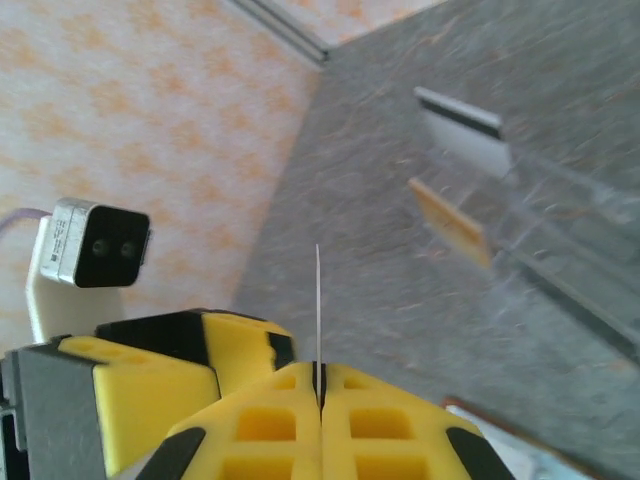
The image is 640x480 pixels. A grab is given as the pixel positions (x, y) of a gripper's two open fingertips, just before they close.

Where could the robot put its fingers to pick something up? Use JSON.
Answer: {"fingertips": [[443, 248], [478, 204]]}

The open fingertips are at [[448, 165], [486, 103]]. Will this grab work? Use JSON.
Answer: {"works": true}

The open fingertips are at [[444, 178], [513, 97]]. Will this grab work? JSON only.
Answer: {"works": true}

